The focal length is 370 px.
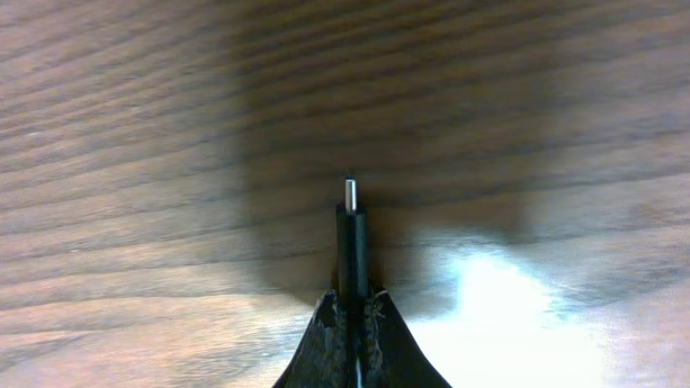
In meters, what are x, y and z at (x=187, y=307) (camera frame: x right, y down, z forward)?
(-0.045, 0.033, 0.105)

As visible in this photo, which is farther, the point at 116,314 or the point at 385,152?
the point at 116,314

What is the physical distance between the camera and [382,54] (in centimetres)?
7.3

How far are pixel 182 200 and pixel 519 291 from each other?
0.282 feet

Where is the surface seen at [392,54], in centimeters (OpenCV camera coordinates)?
(1.0, -2.8, 7.3)

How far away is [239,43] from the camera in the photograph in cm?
7.7

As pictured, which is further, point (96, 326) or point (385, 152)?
point (96, 326)

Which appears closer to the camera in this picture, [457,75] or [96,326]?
[457,75]

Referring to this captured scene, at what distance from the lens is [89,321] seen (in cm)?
11.3

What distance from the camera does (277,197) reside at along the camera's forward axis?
88 mm

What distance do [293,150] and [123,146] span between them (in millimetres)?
44

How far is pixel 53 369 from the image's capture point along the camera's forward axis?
0.12 metres

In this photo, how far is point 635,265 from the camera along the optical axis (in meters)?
0.08

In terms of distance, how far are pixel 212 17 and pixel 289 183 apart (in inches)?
1.54

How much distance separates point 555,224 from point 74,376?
0.510 ft

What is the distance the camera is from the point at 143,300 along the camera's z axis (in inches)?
4.20

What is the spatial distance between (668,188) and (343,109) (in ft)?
0.23

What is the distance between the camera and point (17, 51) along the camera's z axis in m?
0.09

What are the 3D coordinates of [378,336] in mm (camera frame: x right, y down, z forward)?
(7, 29, 75)

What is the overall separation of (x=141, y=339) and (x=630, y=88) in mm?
141

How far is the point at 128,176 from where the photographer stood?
0.09m
